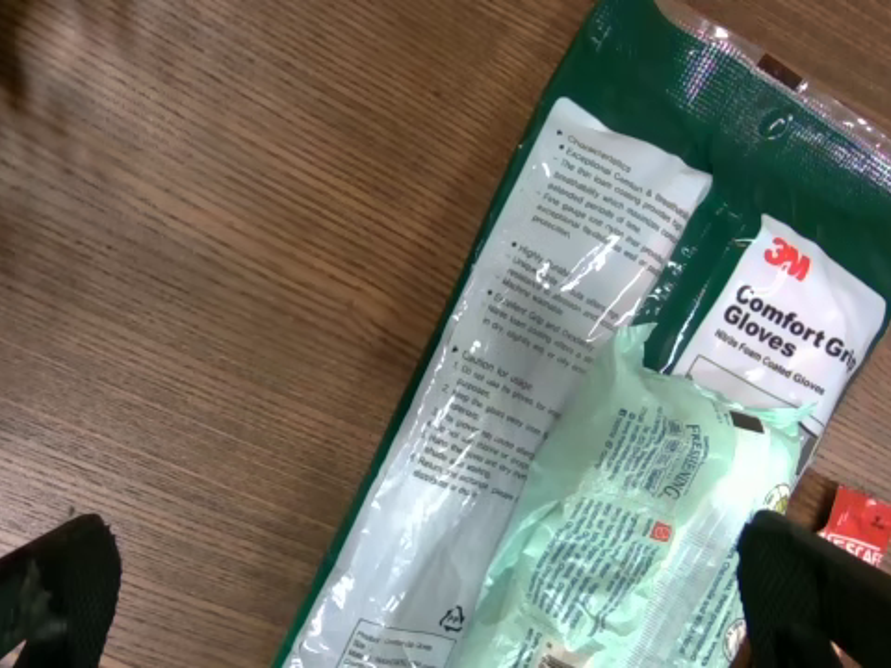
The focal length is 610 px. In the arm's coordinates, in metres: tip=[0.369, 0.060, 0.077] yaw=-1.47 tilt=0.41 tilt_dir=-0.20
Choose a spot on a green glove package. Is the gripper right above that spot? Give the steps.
Green glove package: pixel (652, 427)
Going straight down, the gripper lands at: (393, 428)
Offset right in the picture ≈ 0.063 m
Offset up in the picture ≈ 0.008 m
Picture right, in the arm's axes = (cos(yaw), sin(yaw)) = (cos(-1.47), sin(-1.47)) = (0.101, -0.995)
Picture up, in the arm's axes = (-sin(yaw), cos(yaw)) = (0.995, 0.101)
Move = offset right × picture right + offset up × picture up = 0.063 × (0.101, -0.995) + 0.008 × (0.995, 0.101) = (0.014, -0.062) m
Target = tip + move = (0.369, 0.060) + (0.014, -0.062) = (0.383, -0.002) m
Length of the move = √(0.014² + (-0.062)²) = 0.064 m
Lined up (within 0.02 m)? 0.064 ≥ 0.02, so no
